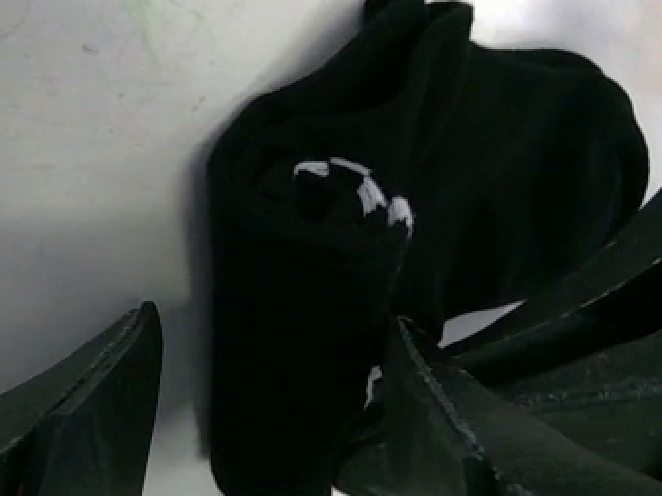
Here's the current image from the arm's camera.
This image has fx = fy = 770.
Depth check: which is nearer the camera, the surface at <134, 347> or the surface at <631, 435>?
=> surface at <134, 347>
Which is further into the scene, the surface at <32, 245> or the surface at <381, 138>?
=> surface at <381, 138>
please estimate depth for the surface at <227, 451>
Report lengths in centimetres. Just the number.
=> 16.5
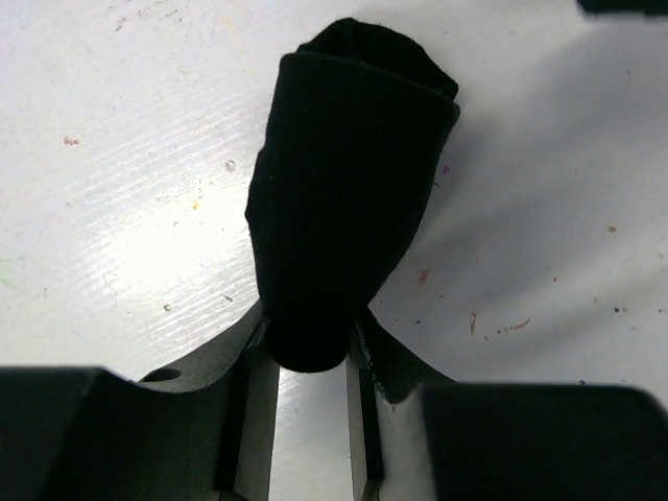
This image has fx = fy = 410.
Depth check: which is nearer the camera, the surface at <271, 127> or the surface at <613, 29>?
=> surface at <271, 127>
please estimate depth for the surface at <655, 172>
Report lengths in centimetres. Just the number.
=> 15.0
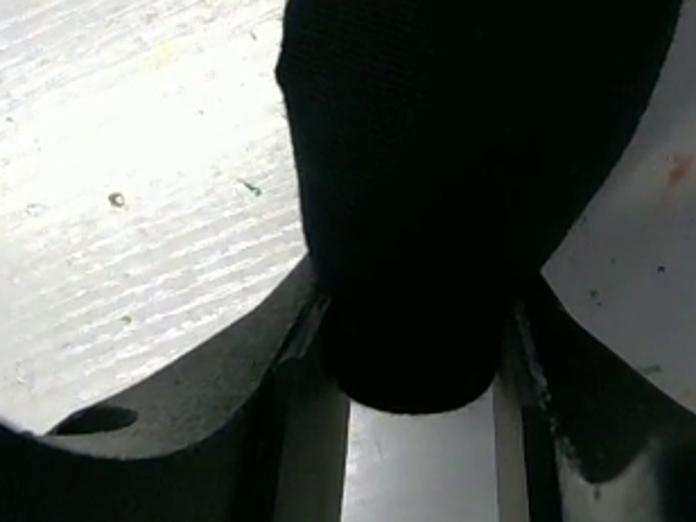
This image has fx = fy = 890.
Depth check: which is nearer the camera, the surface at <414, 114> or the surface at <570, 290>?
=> surface at <414, 114>
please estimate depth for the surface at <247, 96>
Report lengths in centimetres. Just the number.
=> 16.4
